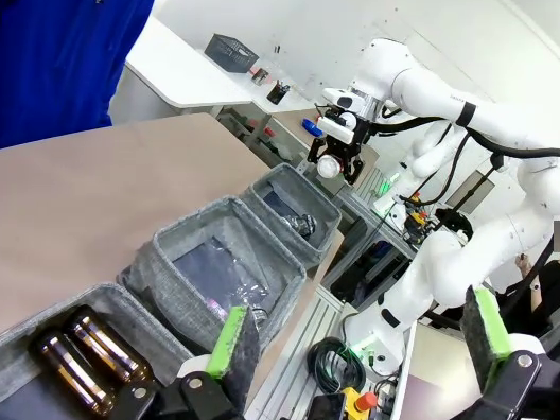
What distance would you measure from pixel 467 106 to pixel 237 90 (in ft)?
3.72

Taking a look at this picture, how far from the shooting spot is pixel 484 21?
8.165ft

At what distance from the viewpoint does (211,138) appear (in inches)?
42.99

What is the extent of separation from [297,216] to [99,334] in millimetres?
707

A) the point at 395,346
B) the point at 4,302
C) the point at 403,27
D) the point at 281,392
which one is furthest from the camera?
the point at 403,27

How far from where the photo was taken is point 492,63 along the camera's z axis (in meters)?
2.57

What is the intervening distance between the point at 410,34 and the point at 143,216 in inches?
110.77

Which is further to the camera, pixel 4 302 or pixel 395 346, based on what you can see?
pixel 395 346

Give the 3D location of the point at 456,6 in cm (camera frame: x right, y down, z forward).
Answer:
(139.6, -161.1, 253.4)

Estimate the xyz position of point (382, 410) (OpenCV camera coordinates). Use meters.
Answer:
(0.257, 0.512, 0.863)

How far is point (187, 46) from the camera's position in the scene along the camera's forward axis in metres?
1.65

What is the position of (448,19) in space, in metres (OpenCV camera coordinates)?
(1.328, -1.508, 2.590)

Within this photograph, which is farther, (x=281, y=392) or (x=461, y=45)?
(x=461, y=45)

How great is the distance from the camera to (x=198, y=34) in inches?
88.76

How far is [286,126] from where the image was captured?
7.071ft

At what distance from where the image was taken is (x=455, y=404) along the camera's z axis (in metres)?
0.91

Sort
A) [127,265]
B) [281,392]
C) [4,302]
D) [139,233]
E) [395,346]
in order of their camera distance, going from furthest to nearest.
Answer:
[395,346] > [281,392] > [139,233] > [127,265] > [4,302]

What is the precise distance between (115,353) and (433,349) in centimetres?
100.2

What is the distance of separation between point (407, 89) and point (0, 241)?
763 mm

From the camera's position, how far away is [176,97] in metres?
1.17

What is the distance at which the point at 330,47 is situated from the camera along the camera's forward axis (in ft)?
9.78

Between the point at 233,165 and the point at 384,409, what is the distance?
76.5 centimetres

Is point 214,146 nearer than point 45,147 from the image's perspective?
No
